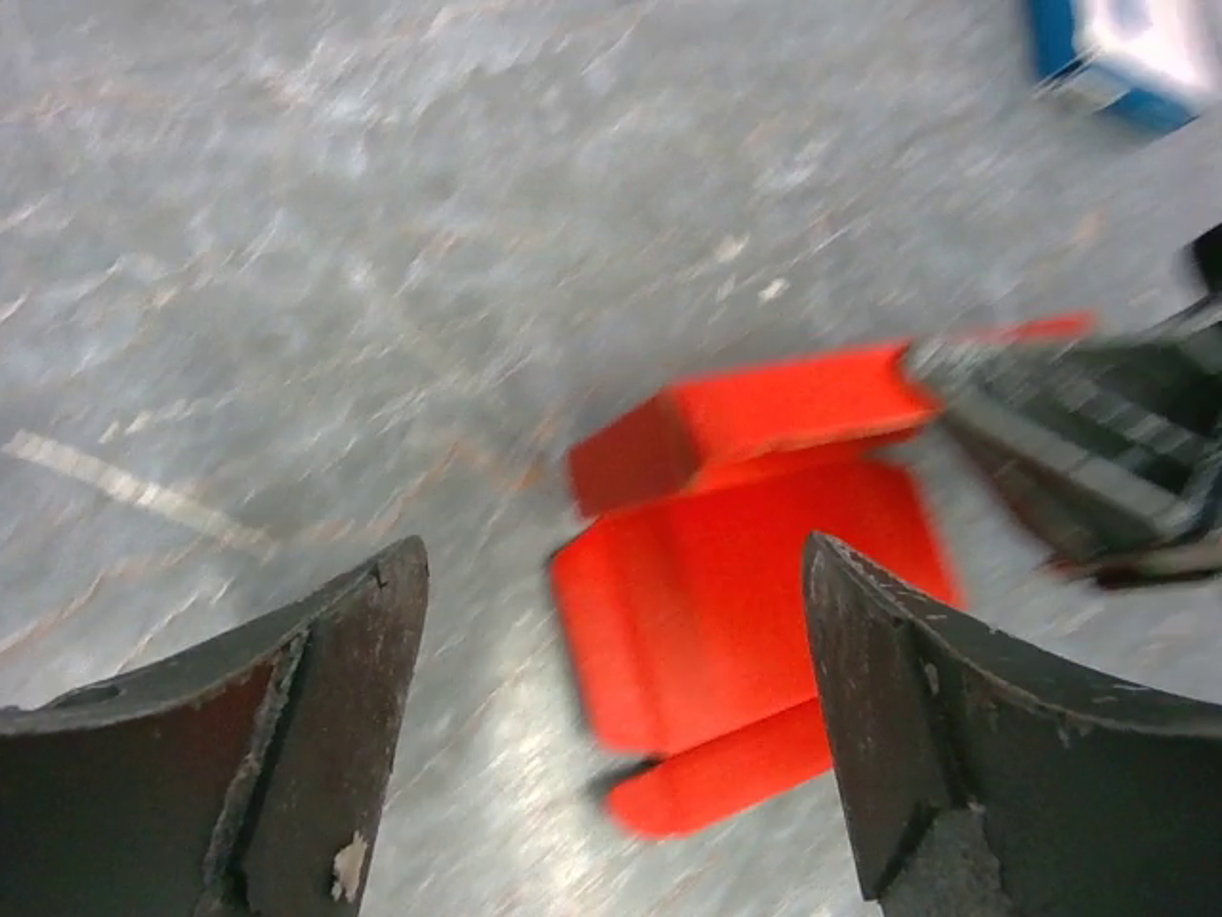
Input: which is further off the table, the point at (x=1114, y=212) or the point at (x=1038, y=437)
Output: point at (x=1038, y=437)
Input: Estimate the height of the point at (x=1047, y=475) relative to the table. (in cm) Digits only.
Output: 9.9
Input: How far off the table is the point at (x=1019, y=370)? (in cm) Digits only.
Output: 9.7
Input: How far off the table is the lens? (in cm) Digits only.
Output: 23.1
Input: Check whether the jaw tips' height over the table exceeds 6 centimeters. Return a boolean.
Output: true
